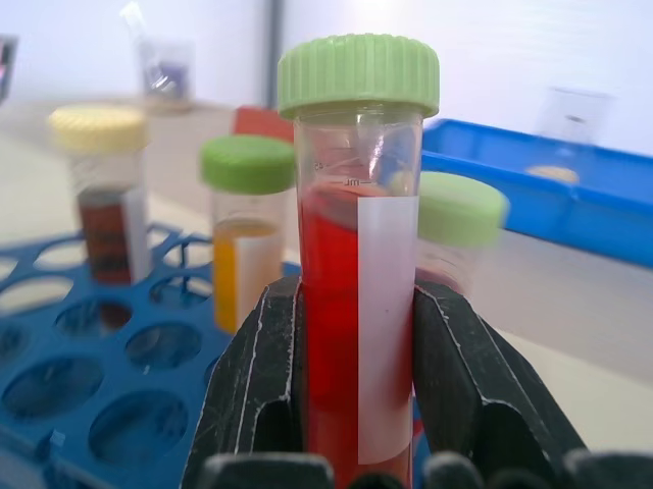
* **proximity winner the spot at pixel (131, 143) vs the spot at pixel (411, 103):** spot at pixel (411, 103)
* **the spot at pixel (335, 104) depth from viewpoint (cm):** 7.1
* **deeper of the spot at pixel (337, 361) and the spot at pixel (225, 197):** spot at pixel (225, 197)
* **the spot at pixel (127, 470) depth (from camera) (cm):** 10.7
* **depth to the spot at pixel (433, 55) (cm):** 7.6
